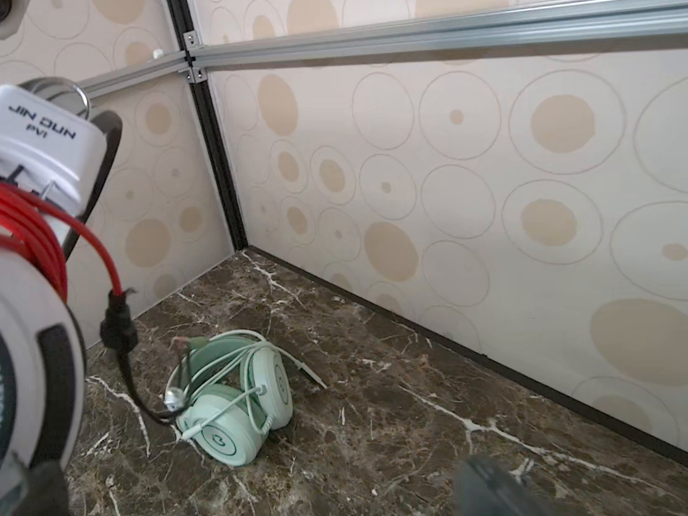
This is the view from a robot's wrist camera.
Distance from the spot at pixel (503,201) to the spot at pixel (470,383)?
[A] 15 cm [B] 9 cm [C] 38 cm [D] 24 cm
D
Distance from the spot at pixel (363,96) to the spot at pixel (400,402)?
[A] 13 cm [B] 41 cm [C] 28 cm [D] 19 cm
B
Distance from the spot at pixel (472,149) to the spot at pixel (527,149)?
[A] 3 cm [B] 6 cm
B
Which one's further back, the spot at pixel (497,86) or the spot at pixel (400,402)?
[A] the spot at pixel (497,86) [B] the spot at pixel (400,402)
B
